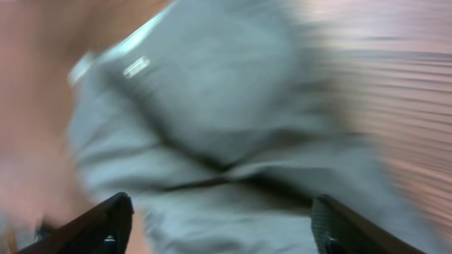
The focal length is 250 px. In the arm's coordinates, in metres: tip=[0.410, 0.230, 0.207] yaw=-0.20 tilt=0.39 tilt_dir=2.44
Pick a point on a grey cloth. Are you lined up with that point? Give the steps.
Grey cloth: pixel (216, 121)
Going straight down, the gripper lands at: (283, 106)
Offset right in the image ≈ -0.085 m
Offset up in the image ≈ -0.027 m
Image right, in the arm's axes = (cos(yaw), sin(yaw)) = (cos(-0.20), sin(-0.20)) = (0.980, -0.199)
Image up, in the arm's axes = (-sin(yaw), cos(yaw)) = (0.199, 0.980)
Move = offset right × image right + offset up × image up = -0.085 × (0.980, -0.199) + (-0.027) × (0.199, 0.980) = (-0.089, -0.010) m
Goal = tip + move = (0.410, 0.230) + (-0.089, -0.010) = (0.321, 0.220) m
Distance to move = √((-0.089)² + (-0.010)²) = 0.090 m
Lined up (within 0.02 m)? 0.090 ≥ 0.02, so no
